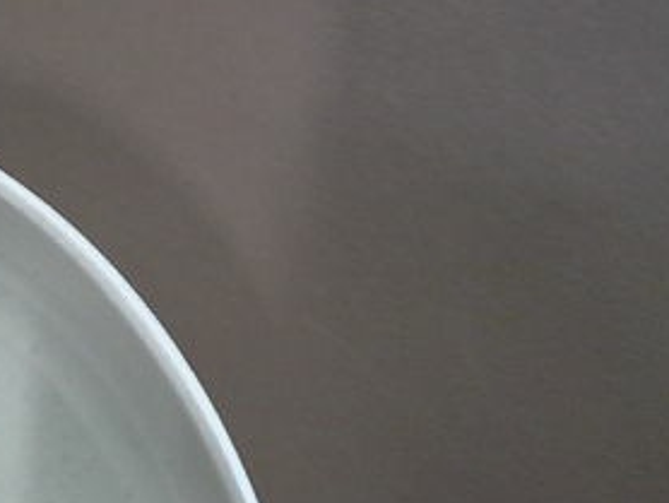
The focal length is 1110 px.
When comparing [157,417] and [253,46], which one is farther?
[253,46]

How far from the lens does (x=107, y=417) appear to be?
0.614 feet

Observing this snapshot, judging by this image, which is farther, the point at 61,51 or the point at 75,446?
the point at 61,51

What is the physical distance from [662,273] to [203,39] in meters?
0.091

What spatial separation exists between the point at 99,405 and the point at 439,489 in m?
0.060

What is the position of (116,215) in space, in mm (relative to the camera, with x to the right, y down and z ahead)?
(-42, -7, 210)

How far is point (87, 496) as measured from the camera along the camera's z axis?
18.9 cm

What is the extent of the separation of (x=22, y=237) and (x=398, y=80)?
2.85 inches

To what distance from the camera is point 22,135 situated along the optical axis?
21.4 centimetres

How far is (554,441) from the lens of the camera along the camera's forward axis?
7.71 inches

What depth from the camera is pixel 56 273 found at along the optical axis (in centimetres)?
18.7

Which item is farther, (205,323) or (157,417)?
(205,323)

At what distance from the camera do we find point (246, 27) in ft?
0.678

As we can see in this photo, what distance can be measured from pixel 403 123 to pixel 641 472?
0.231 ft

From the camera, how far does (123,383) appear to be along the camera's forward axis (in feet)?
0.607

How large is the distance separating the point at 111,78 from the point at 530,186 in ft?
0.265

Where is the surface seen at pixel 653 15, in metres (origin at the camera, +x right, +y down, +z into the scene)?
(0.054, -0.041, 0.195)

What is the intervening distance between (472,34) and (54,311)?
0.088 meters

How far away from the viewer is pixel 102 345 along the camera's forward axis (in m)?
0.186

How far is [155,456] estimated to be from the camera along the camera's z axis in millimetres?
184

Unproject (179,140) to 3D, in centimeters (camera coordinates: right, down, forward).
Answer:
(-2.9, -2.1, 20.8)
